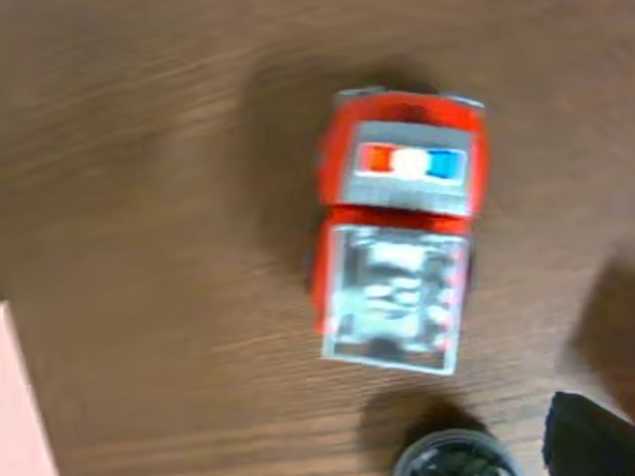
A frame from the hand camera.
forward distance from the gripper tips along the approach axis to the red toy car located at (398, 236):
3.4 in
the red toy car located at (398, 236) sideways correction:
right by 1.8 in
